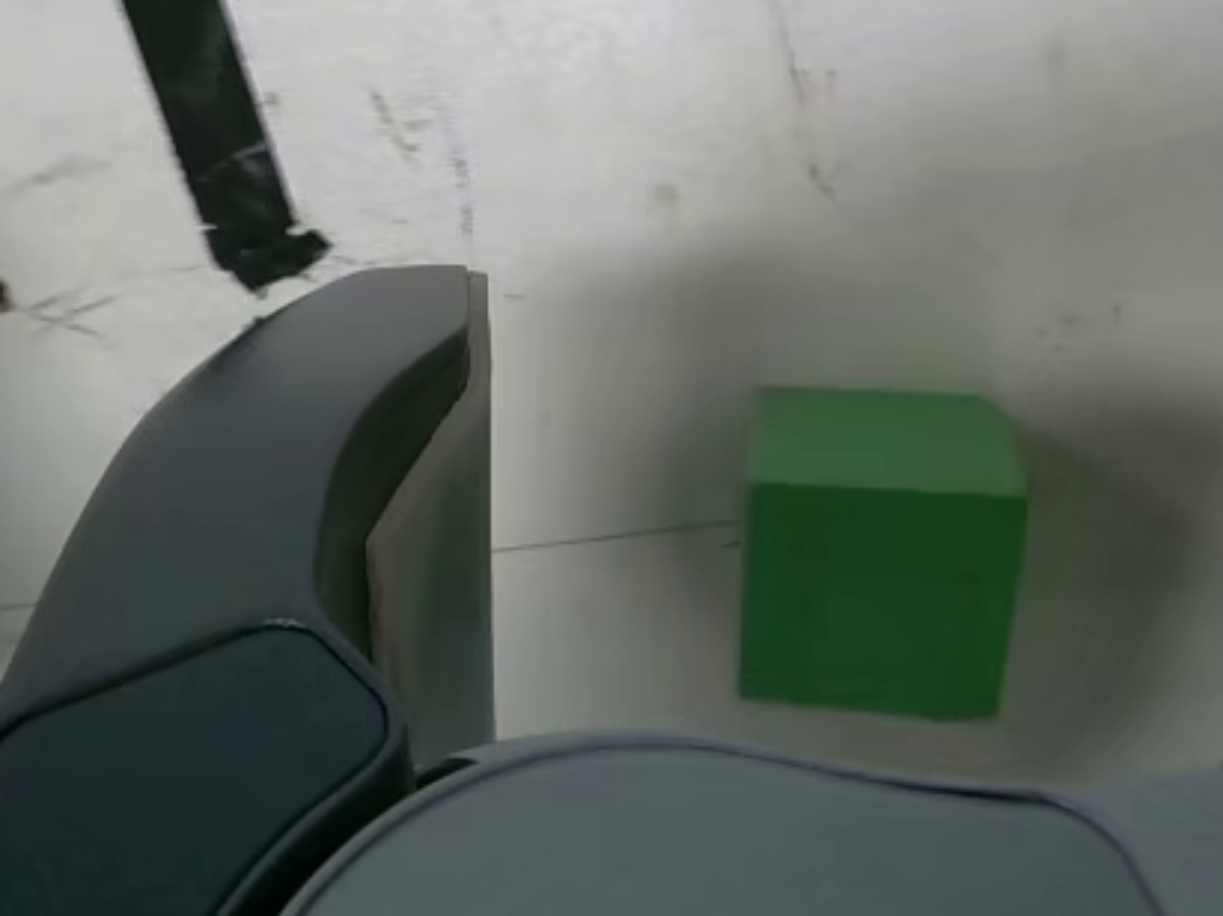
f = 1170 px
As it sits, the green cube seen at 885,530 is 4 cm tall.
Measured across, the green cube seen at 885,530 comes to 4 cm.
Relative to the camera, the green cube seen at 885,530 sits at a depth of 17 cm.
